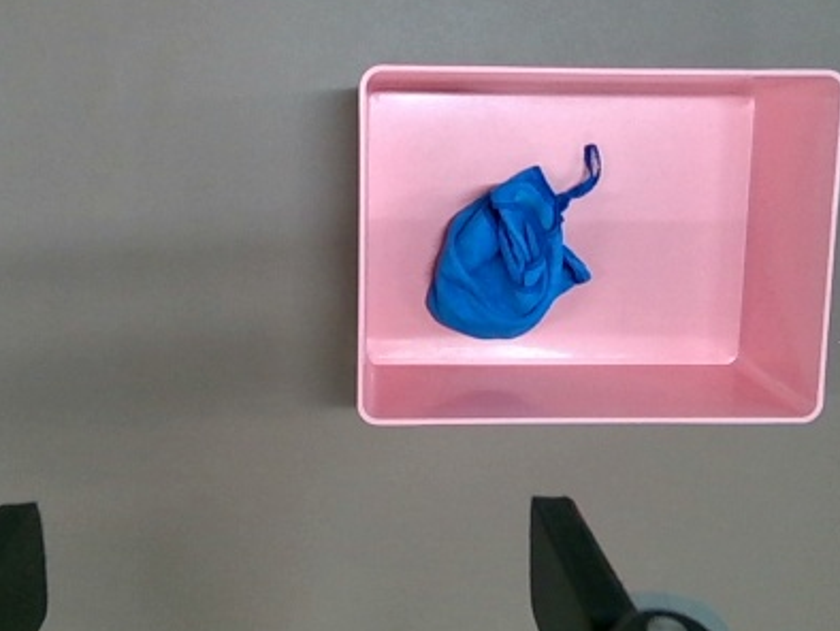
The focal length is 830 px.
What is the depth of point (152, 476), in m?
0.666
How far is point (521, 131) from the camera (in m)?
0.635
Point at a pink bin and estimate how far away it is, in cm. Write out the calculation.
Position in the image: (704, 233)
Edge pixels: (361, 244), (832, 249)
Apparent span = sqrt((832 - 361)^2 + (249 - 244)^2) = 471 px
Actual span ≈ 33.2 cm
Distance from the camera = focal length * actual span / apparent span = 830 * 33.2 / 471 = 58.5 cm
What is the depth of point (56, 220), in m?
0.639
